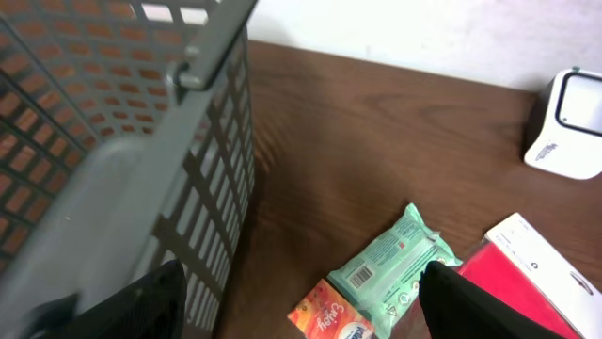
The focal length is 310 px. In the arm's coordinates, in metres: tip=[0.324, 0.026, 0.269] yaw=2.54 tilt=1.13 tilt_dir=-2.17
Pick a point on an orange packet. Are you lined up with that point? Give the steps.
Orange packet: at (328, 318)
Going straight down, the gripper lands: below the image
Gap right in the image: about 0.028 m
Gap up in the image: about 0.039 m
Image right, in the arm's axes = (cos(yaw), sin(yaw)) = (cos(2.54), sin(2.54)) = (-0.824, 0.566)
Image up, in the arm's axes = (-sin(yaw), cos(yaw)) = (-0.566, -0.824)
Move = gap right * image right + gap up * image up = 0.028 * (-0.824, 0.566) + 0.039 * (-0.566, -0.824) = (-0.045, -0.016) m
Target = tip + move = (0.324, 0.026) + (-0.045, -0.016) = (0.279, 0.010) m
Distance to move = sqrt((-0.045)^2 + (-0.016)^2) = 0.048 m
Lined up (within 0.02 m)? 0.048 >= 0.02, so no
